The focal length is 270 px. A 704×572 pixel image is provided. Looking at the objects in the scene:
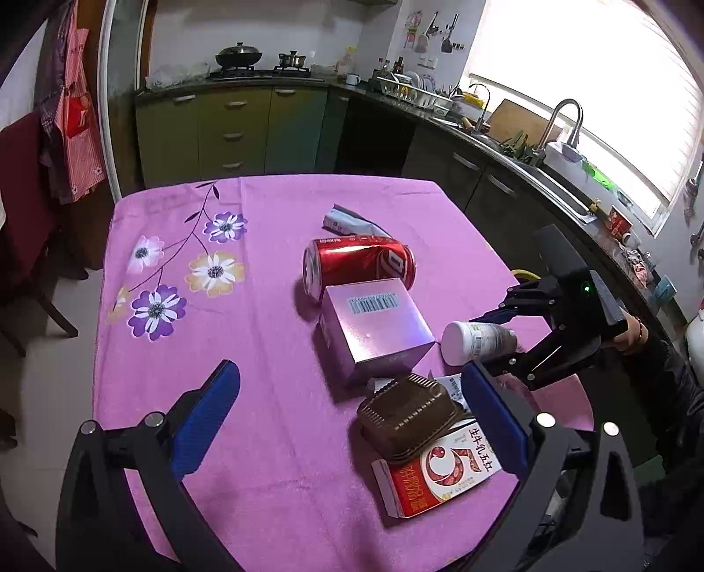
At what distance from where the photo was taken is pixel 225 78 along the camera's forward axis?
47.27 inches

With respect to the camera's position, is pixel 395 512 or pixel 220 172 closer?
pixel 395 512

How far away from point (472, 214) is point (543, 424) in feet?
3.327

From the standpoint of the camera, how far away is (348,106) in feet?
4.491

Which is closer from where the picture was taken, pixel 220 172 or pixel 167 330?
pixel 167 330

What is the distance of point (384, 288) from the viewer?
248 millimetres

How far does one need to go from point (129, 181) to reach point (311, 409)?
1.587 m

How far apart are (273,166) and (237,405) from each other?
1886 millimetres

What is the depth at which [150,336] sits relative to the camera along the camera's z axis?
21.5cm

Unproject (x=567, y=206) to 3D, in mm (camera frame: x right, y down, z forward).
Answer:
(716, -269, 645)

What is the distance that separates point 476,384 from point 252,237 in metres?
0.320

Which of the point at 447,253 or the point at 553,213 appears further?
the point at 553,213

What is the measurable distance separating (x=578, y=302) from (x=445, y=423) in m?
0.143

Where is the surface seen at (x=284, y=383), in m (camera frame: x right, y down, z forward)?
(-0.057, 0.084, 0.224)

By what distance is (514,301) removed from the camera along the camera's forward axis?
0.888 ft

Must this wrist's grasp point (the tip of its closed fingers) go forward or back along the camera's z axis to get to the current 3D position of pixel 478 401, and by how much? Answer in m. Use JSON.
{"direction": "back", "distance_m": 0.036}

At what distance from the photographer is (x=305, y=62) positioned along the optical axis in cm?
158.7

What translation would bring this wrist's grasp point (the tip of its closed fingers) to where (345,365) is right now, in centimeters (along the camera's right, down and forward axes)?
(-0.3, 2.8, 8.4)

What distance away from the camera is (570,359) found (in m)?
0.172

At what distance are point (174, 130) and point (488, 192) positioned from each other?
1698 mm

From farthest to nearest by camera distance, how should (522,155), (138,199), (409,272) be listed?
(522,155) → (138,199) → (409,272)

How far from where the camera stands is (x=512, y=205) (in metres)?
0.772

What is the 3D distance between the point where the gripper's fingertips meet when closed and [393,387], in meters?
0.095

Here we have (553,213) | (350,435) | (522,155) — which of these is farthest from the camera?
(522,155)

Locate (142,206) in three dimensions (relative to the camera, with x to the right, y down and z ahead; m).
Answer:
(-0.327, -0.130, 0.321)

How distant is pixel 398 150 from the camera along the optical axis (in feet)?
3.824

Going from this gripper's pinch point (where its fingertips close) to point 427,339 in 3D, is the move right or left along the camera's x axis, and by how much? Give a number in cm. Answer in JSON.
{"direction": "right", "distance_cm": 6.6}
